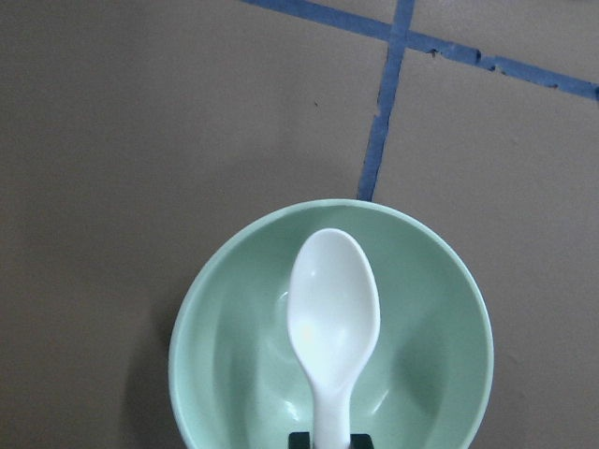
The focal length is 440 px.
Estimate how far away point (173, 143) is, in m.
0.224
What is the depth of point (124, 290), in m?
0.220
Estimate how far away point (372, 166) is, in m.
0.239
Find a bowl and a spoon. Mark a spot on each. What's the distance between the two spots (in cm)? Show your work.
Bowl: at (238, 383), depth ≈ 20.8 cm
Spoon: at (333, 311), depth ≈ 16.7 cm
Difference across the image ≈ 6.0 cm
Depth difference = 20.8 − 16.7 = 4.1 cm
Total distance = √(difference across the image² + depth difference²) = √(6.0² + 4.1²) = 7.3 cm
